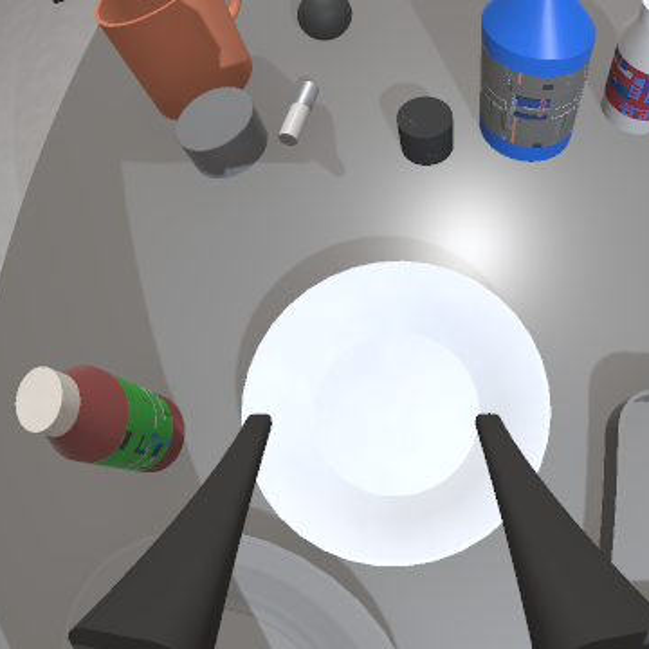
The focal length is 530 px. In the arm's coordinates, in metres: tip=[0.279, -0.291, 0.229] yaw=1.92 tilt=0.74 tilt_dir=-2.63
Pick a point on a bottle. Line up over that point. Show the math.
Bottle: pixel (101, 419)
Going straight down, the gripper lands at: (409, 459)
Gap right in the picture ≈ -0.134 m
Gap up in the picture ≈ 0.008 m
Picture right, in the arm's axes = (cos(yaw), sin(yaw)) = (cos(1.92), sin(1.92)) = (-0.342, 0.940)
Picture up, in the arm's axes = (-sin(yaw), cos(yaw)) = (-0.940, -0.342)
Move = gap right · picture right + gap up · picture up = -0.134 · (-0.342, 0.940) + 0.008 · (-0.940, -0.342) = (0.038, -0.129) m
Goal = tip + move = (0.279, -0.291) + (0.038, -0.129) = (0.317, -0.420) m
Length of the move = √(0.038² + (-0.129)²) = 0.134 m
Lined up before moving (within 0.02 m)? 0.134 ≥ 0.02, so no
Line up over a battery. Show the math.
Battery: pixel (298, 114)
Going straight down, the gripper lands at: (409, 459)
Gap right in the picture ≈ -0.069 m
Gap up in the picture ≈ 0.225 m
Picture right, in the arm's axes = (cos(yaw), sin(yaw)) = (cos(1.92), sin(1.92)) = (-0.342, 0.940)
Picture up, in the arm's axes = (-sin(yaw), cos(yaw)) = (-0.940, -0.342)
Move = gap right · picture right + gap up · picture up = -0.069 · (-0.342, 0.940) + 0.225 · (-0.940, -0.342) = (-0.188, -0.142) m
Goal = tip + move = (0.279, -0.291) + (-0.188, -0.142) = (0.091, -0.433) m
Length of the move = √((-0.188)² + (-0.142)²) = 0.236 m
Lined up before moving (within 0.02 m)? 0.236 ≥ 0.02, so no
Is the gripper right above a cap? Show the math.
Cap: pixel (426, 130)
Going straight down, the gripper lands at: (409, 459)
Gap right in the picture ≈ 0.017 m
Gap up in the picture ≈ 0.187 m
Picture right, in the arm's axes = (cos(yaw), sin(yaw)) = (cos(1.92), sin(1.92)) = (-0.342, 0.940)
Picture up, in the arm's axes = (-sin(yaw), cos(yaw)) = (-0.940, -0.342)
Move = gap right · picture right + gap up · picture up = 0.017 · (-0.342, 0.940) + 0.187 · (-0.940, -0.342) = (-0.182, -0.048) m
Goal = tip + move = (0.279, -0.291) + (-0.182, -0.048) = (0.097, -0.339) m
Length of the move = √((-0.182)² + (-0.048)²) = 0.188 m
Lined up (within 0.02 m)? 0.188 ≥ 0.02, so no
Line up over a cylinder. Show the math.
Cylinder: pixel (222, 132)
Going straight down, the gripper lands at: (409, 459)
Gap right in the picture ≈ -0.113 m
Gap up in the picture ≈ 0.201 m
Picture right, in the arm's axes = (cos(yaw), sin(yaw)) = (cos(1.92), sin(1.92)) = (-0.342, 0.940)
Picture up, in the arm's axes = (-sin(yaw), cos(yaw)) = (-0.940, -0.342)
Move = gap right · picture right + gap up · picture up = -0.113 · (-0.342, 0.940) + 0.201 · (-0.940, -0.342) = (-0.150, -0.175) m
Goal = tip + move = (0.279, -0.291) + (-0.150, -0.175) = (0.129, -0.466) m
Length of the move = √((-0.150)² + (-0.175)²) = 0.230 m
Lined up before moving (within 0.02 m)? 0.230 ≥ 0.02, so no
